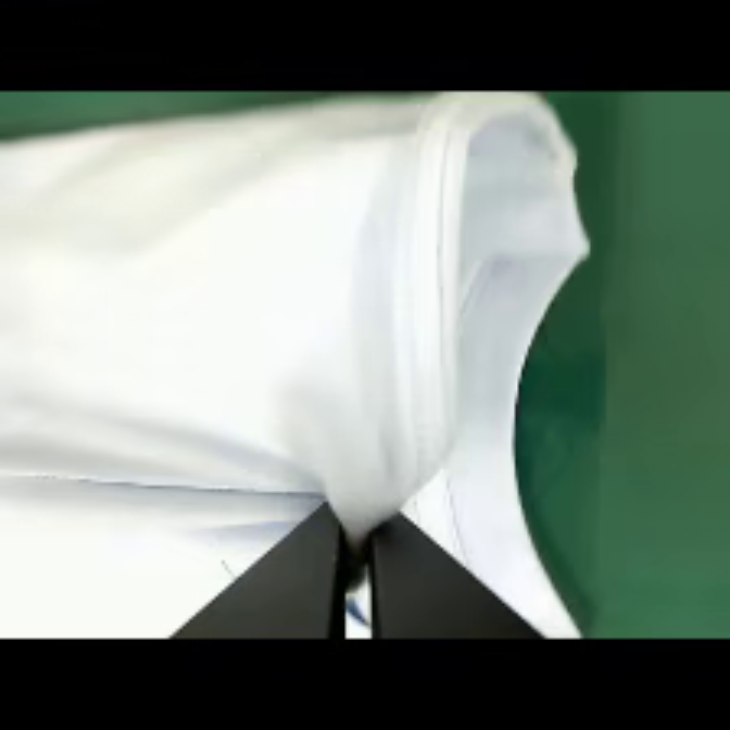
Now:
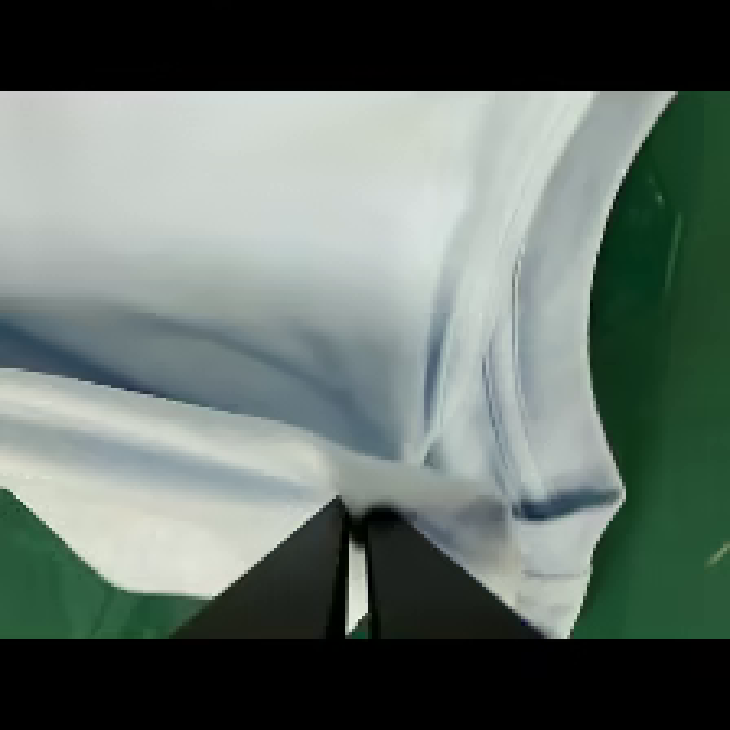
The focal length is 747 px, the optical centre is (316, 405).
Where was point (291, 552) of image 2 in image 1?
on the gripper
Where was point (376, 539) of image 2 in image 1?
on the gripper
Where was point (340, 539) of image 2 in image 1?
on the gripper
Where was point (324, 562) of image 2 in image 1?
on the gripper
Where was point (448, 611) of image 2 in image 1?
on the gripper
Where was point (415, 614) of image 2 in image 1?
on the gripper
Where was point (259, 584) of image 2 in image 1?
on the gripper
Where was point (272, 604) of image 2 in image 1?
on the gripper
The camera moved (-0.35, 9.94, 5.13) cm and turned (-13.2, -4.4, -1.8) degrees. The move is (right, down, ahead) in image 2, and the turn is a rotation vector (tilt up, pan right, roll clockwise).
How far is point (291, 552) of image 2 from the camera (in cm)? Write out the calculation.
In image 1: it moves with the camera, so can't triangulate
Depth ≈ 13.3 cm
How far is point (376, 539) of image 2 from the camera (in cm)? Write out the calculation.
In image 1: it moves with the camera, so can't triangulate
Depth ≈ 13.9 cm
